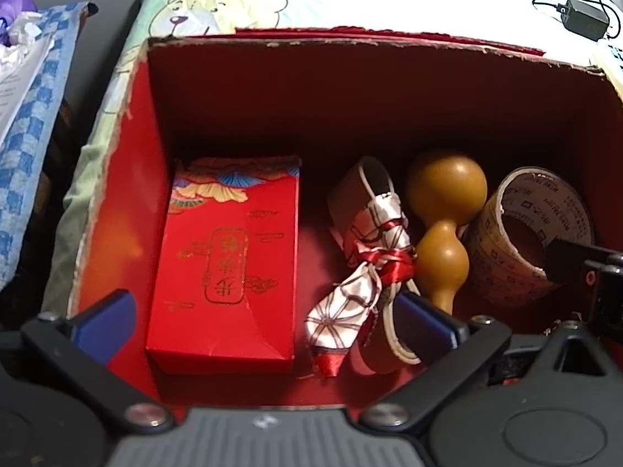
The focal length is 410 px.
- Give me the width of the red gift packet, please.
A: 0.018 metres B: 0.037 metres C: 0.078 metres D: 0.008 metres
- C: 0.078 metres
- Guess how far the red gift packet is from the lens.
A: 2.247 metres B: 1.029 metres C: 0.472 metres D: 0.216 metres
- D: 0.216 metres
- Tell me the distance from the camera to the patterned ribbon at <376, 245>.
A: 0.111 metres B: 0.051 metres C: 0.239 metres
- C: 0.239 metres
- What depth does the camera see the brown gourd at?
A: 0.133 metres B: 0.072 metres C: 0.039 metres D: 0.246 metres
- D: 0.246 metres
